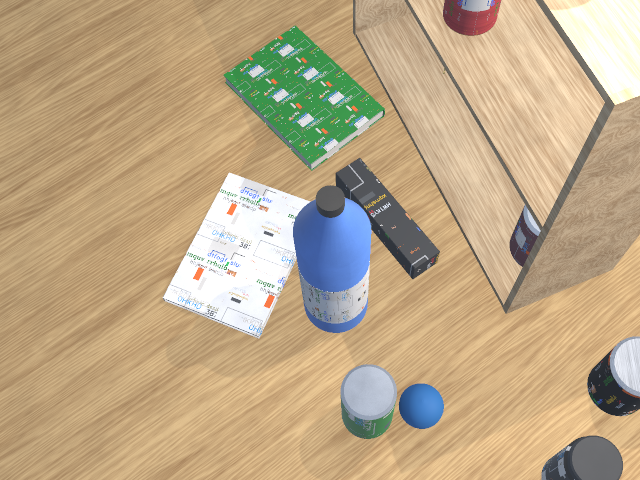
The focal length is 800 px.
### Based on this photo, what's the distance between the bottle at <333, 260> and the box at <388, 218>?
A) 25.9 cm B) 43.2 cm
A

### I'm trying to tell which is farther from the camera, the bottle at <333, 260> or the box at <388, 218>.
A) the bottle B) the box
B

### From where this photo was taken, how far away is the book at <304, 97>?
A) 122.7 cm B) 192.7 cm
A

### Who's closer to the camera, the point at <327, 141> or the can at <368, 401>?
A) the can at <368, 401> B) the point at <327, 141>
A

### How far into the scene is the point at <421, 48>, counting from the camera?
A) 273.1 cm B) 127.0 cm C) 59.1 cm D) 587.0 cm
B

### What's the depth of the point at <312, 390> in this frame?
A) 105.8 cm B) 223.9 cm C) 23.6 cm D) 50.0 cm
A

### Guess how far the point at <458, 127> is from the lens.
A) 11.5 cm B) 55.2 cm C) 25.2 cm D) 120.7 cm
D

